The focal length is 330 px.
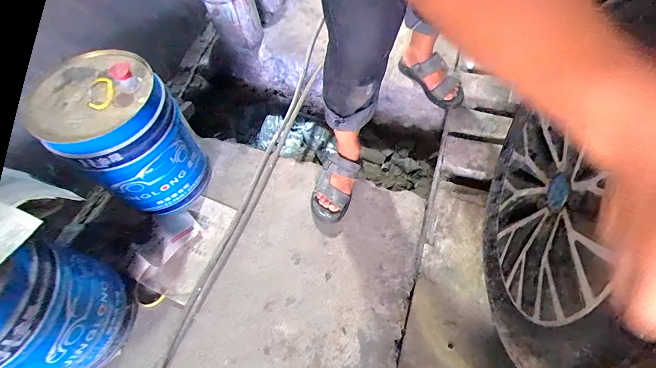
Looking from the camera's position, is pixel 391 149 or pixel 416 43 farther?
pixel 391 149

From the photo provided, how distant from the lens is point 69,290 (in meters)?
0.622

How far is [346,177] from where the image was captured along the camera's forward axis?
87.1cm

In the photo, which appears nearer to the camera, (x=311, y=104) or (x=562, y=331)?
(x=562, y=331)

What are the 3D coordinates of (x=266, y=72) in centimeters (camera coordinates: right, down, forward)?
(-23.5, -42.7, 124.7)

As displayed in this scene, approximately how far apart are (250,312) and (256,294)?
0.140ft

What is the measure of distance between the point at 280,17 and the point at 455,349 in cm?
123.6

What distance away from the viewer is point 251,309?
0.792m

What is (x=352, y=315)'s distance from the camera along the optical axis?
77.3 cm

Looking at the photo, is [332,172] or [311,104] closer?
[332,172]

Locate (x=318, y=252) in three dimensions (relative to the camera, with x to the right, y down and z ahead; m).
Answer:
(-0.024, 0.179, 0.849)

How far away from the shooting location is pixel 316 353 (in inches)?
29.14

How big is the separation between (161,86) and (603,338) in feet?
2.770

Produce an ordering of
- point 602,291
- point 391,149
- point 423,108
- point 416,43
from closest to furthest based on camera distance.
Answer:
point 602,291
point 416,43
point 423,108
point 391,149

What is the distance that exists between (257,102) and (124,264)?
83.0 cm

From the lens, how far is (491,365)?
0.700 metres

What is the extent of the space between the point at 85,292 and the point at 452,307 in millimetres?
792

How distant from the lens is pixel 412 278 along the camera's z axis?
2.652ft

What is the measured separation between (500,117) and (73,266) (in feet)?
3.762

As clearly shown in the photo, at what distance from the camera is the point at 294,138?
125.5 centimetres

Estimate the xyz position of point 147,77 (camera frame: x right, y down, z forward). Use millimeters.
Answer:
(-411, -243, 745)

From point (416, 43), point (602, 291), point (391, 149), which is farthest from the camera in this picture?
point (391, 149)

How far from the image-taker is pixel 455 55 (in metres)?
1.118
